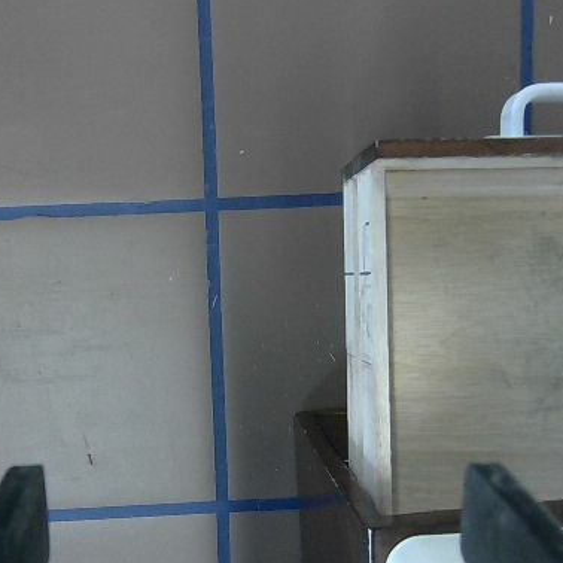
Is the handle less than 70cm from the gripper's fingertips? yes
